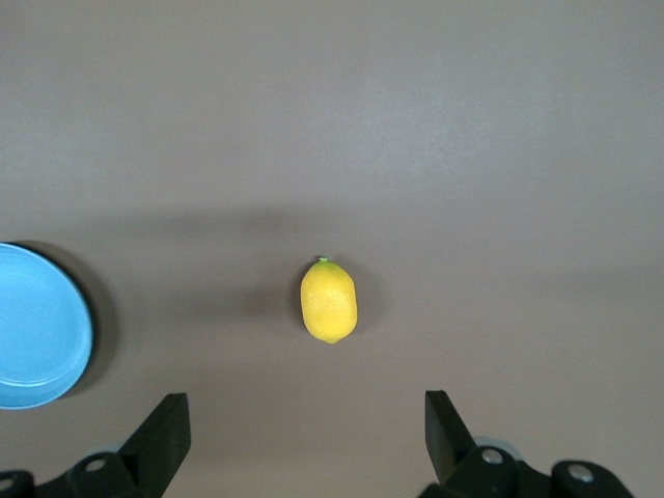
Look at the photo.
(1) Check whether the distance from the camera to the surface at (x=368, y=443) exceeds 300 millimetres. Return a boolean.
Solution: true
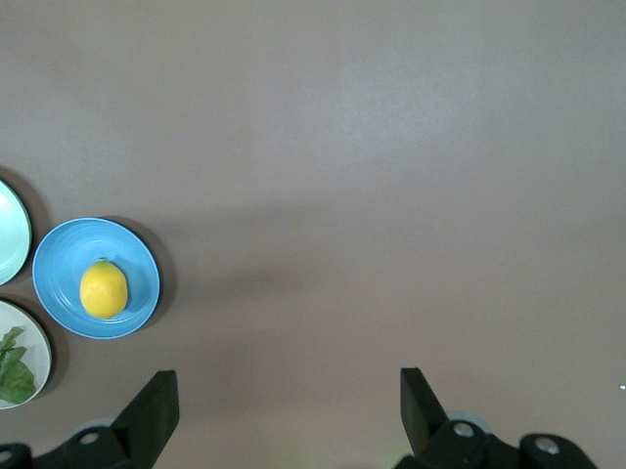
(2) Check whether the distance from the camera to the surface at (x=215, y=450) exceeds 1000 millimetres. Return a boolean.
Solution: false
